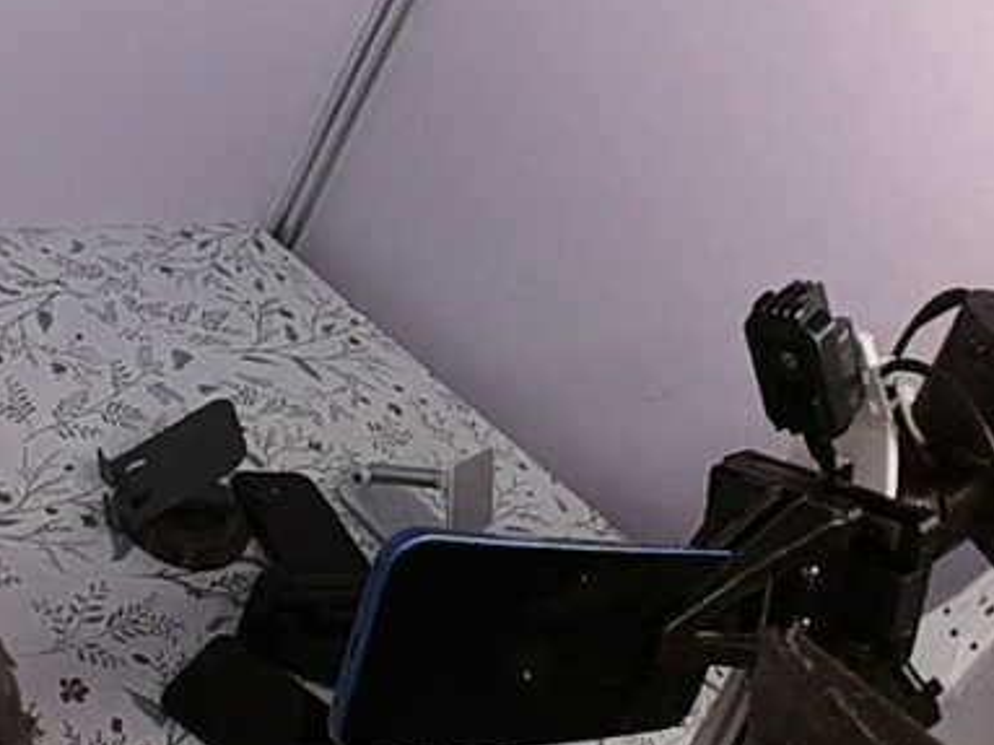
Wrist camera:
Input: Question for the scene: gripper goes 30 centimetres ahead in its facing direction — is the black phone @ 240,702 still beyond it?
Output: No.
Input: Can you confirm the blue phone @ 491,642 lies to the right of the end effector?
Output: Yes.
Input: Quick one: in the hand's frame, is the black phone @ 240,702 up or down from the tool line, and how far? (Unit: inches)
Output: It's 12.8 inches down.
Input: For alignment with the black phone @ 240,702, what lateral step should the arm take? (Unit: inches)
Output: Best guess: 3.1 inches to the left.
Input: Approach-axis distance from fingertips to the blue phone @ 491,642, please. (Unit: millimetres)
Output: 100 millimetres in the pointing direction.
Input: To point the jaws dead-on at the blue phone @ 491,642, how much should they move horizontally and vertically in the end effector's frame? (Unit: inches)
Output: It's 1.2 inches to the right and 4.5 inches down in the gripper's frame.
